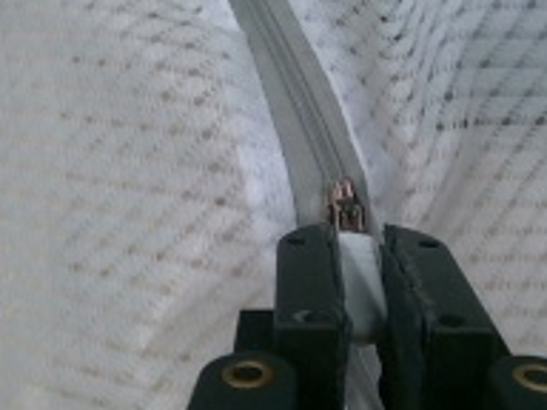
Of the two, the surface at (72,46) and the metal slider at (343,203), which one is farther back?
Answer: Looks like the surface at (72,46).
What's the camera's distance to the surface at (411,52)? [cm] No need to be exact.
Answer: I'd estimate 16cm.
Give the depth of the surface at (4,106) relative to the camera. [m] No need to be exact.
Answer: The surface at (4,106) sits about 0.17m away.
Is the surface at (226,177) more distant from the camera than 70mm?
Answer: yes
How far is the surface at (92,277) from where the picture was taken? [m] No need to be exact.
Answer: About 0.13m.
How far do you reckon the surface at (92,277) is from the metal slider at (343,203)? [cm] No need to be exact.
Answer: About 6cm, straight-line.
